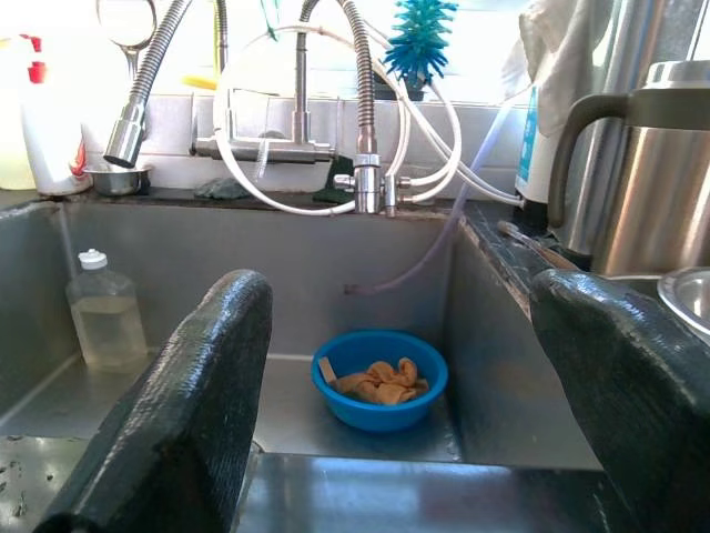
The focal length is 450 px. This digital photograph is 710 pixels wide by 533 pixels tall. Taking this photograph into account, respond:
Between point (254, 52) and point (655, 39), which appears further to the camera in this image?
point (254, 52)

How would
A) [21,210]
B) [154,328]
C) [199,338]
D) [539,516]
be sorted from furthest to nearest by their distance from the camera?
[154,328], [21,210], [539,516], [199,338]

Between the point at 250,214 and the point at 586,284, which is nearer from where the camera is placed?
the point at 586,284

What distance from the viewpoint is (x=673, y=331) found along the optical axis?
6.7 centimetres

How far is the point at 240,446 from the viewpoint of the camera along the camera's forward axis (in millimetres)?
76

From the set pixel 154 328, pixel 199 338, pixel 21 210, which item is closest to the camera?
pixel 199 338

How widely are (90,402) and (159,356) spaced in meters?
0.581

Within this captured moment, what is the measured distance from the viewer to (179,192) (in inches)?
23.59

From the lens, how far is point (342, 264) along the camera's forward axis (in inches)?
22.71

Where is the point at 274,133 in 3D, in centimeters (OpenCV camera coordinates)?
(-10.3, -16.2, 58.4)

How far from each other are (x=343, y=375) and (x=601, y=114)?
0.412 metres

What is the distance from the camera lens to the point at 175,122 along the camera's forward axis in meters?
0.596

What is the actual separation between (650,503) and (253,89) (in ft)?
2.003

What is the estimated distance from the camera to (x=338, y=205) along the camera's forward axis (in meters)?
0.560

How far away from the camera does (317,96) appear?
1.840 feet

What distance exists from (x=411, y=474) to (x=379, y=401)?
0.382 meters

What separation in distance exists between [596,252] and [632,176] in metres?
0.061

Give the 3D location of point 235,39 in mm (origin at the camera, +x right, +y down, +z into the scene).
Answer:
(-138, -256, 524)

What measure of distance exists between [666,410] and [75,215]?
2.146 ft

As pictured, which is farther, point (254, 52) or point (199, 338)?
point (254, 52)

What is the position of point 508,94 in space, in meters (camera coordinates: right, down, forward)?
(0.188, -0.198, 0.540)

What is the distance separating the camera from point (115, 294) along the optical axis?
22.00 inches

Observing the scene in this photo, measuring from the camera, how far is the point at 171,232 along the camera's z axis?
0.573m
